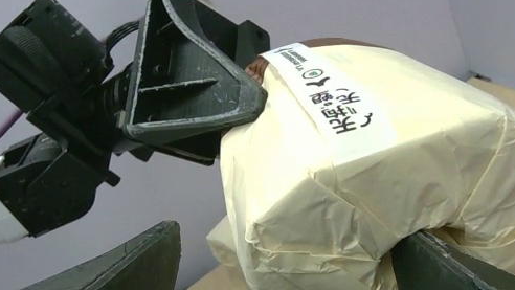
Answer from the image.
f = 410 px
[request] does the gripper need to shift left to line up with the cream-wrapped roll @ [433, 156]
[reply] no
[request] how much distance between gripper fingers and the label @ [345, 114]
Use cm.
[reply] 4.8 centimeters
